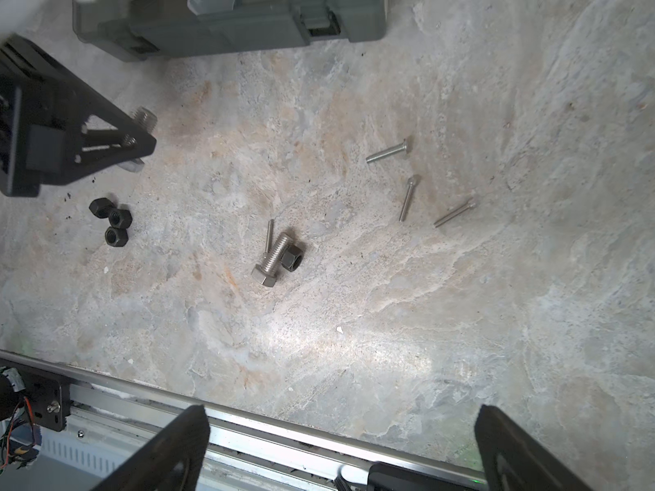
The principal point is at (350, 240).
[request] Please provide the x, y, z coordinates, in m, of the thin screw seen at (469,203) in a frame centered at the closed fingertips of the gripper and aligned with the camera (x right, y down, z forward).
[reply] (0.105, -0.096, 0.127)
